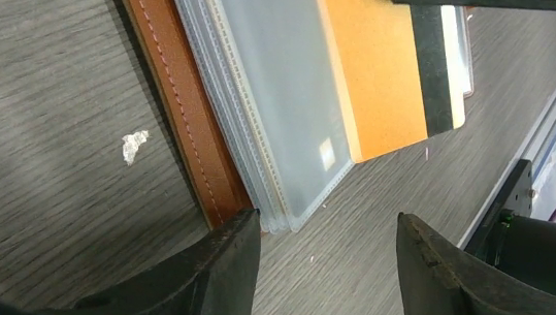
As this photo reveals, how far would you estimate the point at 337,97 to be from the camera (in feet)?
0.54

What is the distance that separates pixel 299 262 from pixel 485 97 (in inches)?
8.69

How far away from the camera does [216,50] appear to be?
12.9 cm

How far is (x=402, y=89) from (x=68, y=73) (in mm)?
114

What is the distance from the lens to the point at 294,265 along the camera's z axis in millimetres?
186

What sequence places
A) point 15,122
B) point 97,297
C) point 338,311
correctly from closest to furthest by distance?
point 97,297 < point 15,122 < point 338,311

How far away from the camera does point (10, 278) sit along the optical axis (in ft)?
0.37

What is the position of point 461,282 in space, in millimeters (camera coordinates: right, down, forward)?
(34, 23, 79)

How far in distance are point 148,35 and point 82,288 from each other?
69 millimetres

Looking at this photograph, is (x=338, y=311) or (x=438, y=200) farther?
(x=438, y=200)

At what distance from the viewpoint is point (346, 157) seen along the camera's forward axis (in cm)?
17.0

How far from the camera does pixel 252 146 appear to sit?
0.465ft

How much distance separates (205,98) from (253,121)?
0.61 inches

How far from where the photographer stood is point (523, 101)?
0.40 meters

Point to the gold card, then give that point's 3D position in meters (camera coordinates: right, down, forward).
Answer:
(373, 39), at (0.036, -0.044, 0.163)

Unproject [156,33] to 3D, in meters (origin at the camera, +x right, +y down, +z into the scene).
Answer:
(-0.032, -0.033, 0.124)

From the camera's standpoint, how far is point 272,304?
0.18m

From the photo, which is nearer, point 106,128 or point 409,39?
point 106,128

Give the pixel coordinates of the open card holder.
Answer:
(167, 80)
